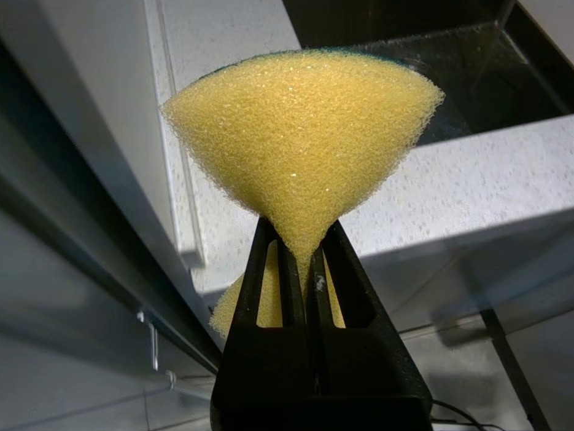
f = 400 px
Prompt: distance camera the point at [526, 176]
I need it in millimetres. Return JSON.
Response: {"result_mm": 406}

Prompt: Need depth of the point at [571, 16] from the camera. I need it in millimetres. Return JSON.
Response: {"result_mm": 537}

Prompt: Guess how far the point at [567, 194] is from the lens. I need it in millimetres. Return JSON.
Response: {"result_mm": 397}

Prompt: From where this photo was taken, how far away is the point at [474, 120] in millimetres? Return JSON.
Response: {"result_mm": 743}

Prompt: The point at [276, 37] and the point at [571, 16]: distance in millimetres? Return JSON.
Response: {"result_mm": 385}

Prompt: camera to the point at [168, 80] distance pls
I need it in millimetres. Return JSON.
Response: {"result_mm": 406}

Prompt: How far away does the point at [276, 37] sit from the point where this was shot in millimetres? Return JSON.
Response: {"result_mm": 489}

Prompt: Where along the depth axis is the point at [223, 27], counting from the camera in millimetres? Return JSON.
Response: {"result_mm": 496}

